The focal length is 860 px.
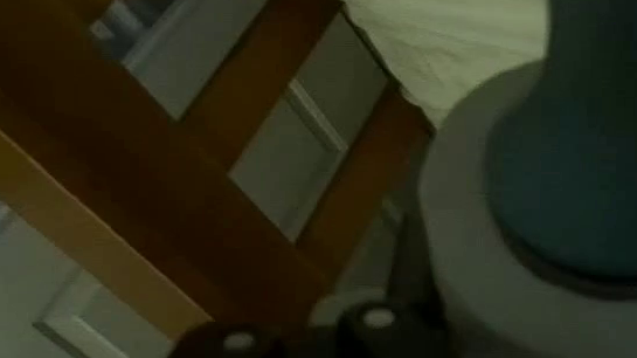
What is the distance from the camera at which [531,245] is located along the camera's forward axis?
0.413 feet

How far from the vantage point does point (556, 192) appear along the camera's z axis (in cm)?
12.4

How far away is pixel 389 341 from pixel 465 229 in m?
0.025

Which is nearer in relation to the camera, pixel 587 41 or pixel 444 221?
pixel 587 41

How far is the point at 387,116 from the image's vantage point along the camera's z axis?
0.561 meters

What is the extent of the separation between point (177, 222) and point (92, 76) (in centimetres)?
7.6

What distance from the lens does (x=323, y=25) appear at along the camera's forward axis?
51.6cm

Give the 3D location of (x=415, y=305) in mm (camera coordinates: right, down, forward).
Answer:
(14, 19, 127)

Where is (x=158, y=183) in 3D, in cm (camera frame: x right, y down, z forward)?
(-7.3, 0.2, 40.8)

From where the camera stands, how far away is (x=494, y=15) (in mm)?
378

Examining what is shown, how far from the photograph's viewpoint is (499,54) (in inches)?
15.60

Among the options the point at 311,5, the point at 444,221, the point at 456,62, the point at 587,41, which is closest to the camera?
the point at 587,41

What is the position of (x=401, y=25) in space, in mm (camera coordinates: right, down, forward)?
(41, -77, 423)

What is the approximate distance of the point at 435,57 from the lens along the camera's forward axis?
0.428 metres

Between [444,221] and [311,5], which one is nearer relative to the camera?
[444,221]

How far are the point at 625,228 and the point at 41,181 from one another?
28.9 cm

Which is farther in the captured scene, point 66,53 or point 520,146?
point 66,53

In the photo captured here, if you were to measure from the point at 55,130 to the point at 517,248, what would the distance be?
0.921ft

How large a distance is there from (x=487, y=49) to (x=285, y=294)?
0.167 meters

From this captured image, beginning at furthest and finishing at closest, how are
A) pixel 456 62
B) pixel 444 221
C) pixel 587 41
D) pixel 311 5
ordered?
1. pixel 311 5
2. pixel 456 62
3. pixel 444 221
4. pixel 587 41

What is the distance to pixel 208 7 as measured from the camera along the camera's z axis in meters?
1.694

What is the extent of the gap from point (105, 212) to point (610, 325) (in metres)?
0.287

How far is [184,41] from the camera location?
5.403 ft
